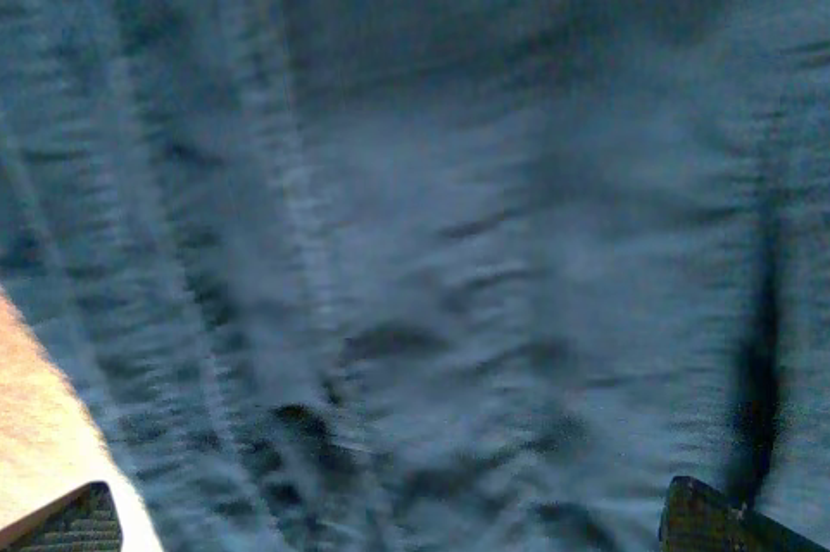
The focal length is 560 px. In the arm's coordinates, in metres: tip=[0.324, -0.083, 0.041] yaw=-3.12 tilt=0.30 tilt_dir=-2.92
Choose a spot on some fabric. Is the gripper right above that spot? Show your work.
Fabric: at (437, 256)
Going straight down, the gripper lands at: (334, 373)
Gap right in the picture ~ 0.026 m
Gap up in the picture ~ 0.029 m
Picture right, in the arm's axes = (cos(yaw), sin(yaw)) = (cos(-3.12), sin(-3.12)) = (-1.000, -0.022)
Picture up, in the arm's axes = (-sin(yaw), cos(yaw)) = (0.022, -1.000)
Move = gap right * picture right + gap up * picture up = 0.026 * (-1.000, -0.022) + 0.029 * (0.022, -1.000) = (-0.025, -0.030) m
Goal = tip + move = (0.324, -0.083) + (-0.025, -0.030) = (0.299, -0.113) m
Length of the move = sqrt((-0.025)**2 + (-0.030)**2) = 0.039 m
Lined up (within 0.02 m)? 0.039 >= 0.02, so no
